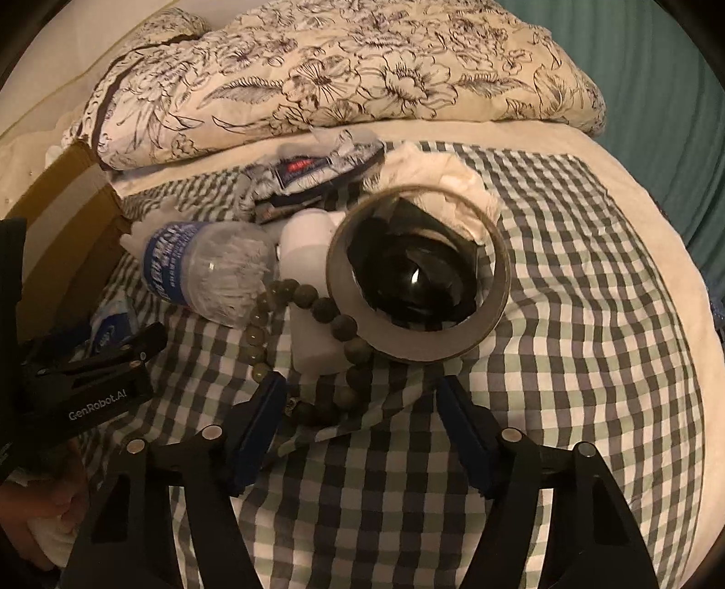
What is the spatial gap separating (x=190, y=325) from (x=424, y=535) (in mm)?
189

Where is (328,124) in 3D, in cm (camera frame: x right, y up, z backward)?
(-4.7, 24.2, -34.8)

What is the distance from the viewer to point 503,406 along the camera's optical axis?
11.7cm

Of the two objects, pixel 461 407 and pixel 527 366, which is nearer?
pixel 461 407

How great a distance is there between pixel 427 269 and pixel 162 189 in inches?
15.64

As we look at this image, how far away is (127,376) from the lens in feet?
0.331

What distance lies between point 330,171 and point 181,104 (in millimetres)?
358

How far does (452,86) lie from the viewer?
298 millimetres

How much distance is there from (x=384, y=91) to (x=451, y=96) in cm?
9.4

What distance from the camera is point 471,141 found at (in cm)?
28.6

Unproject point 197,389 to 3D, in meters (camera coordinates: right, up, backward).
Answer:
(-0.098, -0.055, -0.140)

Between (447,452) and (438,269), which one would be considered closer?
(447,452)

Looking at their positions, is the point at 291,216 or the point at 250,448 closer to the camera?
the point at 250,448

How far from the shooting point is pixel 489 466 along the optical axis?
0.061 m

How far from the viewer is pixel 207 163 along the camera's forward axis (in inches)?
13.75

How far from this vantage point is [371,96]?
30.7 cm

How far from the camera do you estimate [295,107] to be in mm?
311
